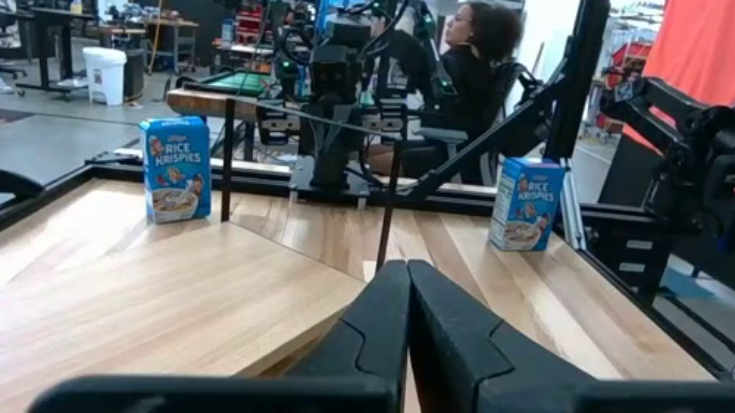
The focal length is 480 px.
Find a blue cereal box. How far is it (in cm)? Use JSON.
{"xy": [177, 152], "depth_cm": 59.4}
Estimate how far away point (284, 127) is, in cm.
60.4
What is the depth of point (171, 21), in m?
4.697
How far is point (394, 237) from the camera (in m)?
0.655
